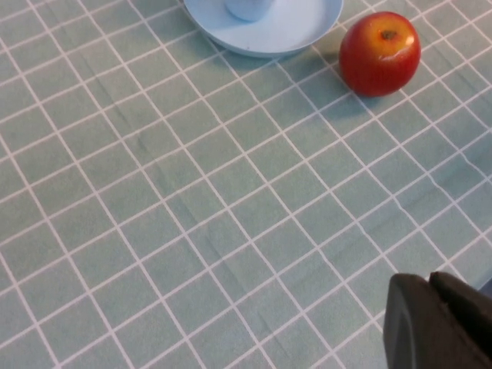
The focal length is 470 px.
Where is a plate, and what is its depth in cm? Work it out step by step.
Location: (291, 27)
Edges: (200, 29), (329, 29)
Size in pixels = 329 - 200 = 129 px
True size ≈ 14.5 cm
Distance from the camera = focal length * true size / size in pixels = 470 * 14.5 / 129 = 52.8 cm
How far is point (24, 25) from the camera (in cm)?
51.9
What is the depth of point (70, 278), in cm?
41.8
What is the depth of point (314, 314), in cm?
41.4
